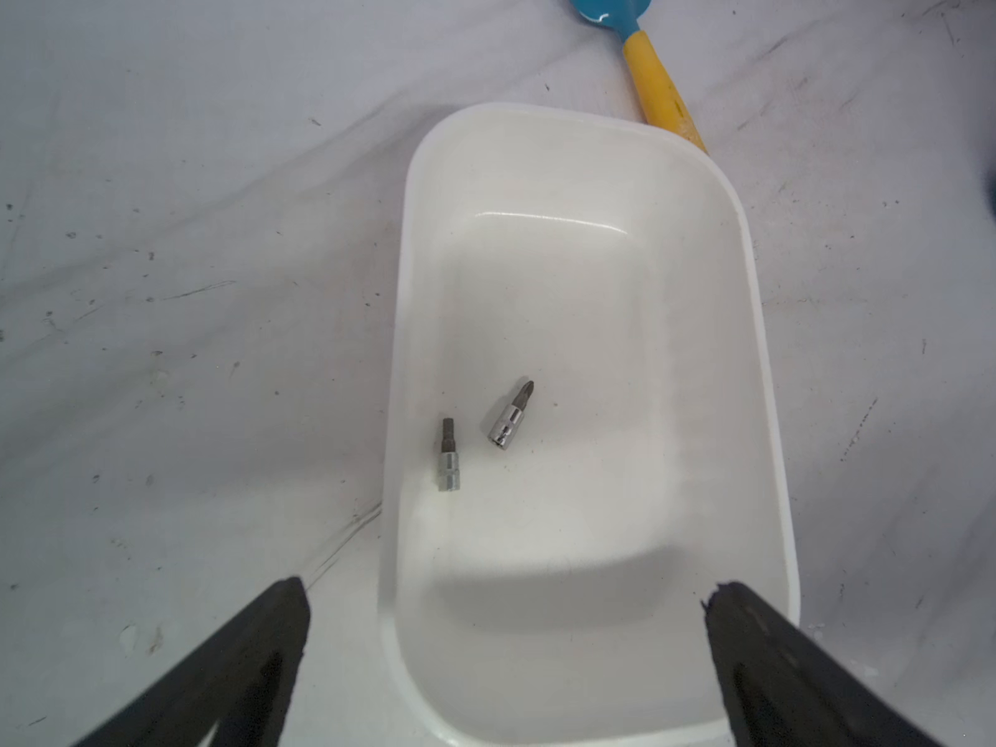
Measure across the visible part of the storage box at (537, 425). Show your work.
Real span ≈ 16.4 cm
Edge pixels: (387, 425), (777, 425)
Apparent span = 777 - 387 = 390 px
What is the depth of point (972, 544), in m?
0.269
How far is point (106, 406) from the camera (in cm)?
19.5
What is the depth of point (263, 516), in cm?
19.7
